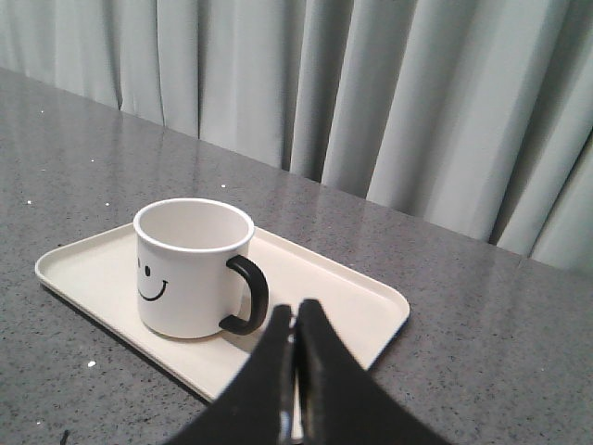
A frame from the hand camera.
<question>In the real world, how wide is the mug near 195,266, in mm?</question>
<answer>I'd put it at 92 mm.</answer>
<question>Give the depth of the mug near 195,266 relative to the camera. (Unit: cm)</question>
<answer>Somewhere near 32.6 cm.</answer>
